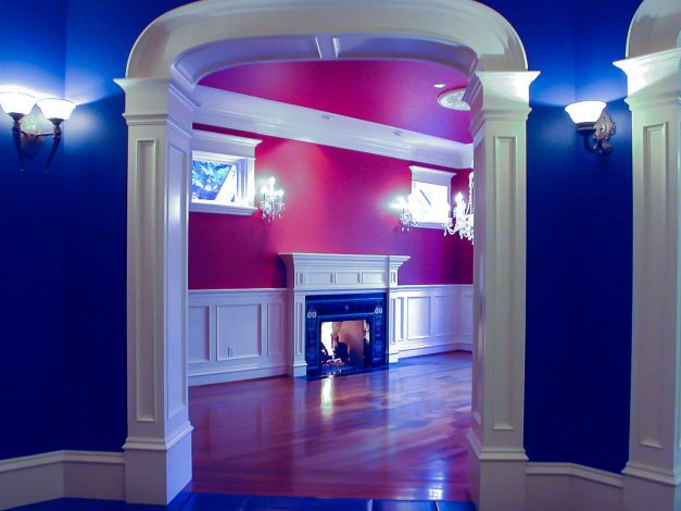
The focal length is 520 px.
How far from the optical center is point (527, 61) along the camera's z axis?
9.68 ft

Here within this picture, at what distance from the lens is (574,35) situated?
2977 millimetres

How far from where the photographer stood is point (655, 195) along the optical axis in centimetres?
267

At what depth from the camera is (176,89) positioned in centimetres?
315

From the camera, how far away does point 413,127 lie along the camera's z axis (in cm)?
709

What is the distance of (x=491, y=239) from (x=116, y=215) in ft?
7.19

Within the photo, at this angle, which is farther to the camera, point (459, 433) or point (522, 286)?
point (459, 433)

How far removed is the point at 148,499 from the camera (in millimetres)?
3056

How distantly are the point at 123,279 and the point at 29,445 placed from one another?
1.09m

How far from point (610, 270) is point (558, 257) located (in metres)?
0.27

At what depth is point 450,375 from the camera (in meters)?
6.72

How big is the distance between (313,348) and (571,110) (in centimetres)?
469

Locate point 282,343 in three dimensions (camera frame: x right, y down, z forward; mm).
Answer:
(-731, 1113, 6691)

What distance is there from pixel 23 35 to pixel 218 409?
3514 millimetres

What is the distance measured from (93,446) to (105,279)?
3.27 ft

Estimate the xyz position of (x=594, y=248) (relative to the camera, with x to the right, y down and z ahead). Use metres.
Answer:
(1.41, -0.04, 2.89)

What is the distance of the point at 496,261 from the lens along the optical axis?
9.60 ft

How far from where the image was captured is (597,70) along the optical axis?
2.90 metres

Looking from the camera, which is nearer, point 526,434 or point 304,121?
point 526,434

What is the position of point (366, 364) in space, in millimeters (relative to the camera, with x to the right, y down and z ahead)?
(366, 1524, 7320)

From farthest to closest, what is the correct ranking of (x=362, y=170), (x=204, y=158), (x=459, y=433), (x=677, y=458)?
(x=362, y=170) → (x=204, y=158) → (x=459, y=433) → (x=677, y=458)

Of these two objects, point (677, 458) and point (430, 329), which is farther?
point (430, 329)

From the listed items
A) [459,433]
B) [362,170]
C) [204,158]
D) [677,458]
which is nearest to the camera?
[677,458]
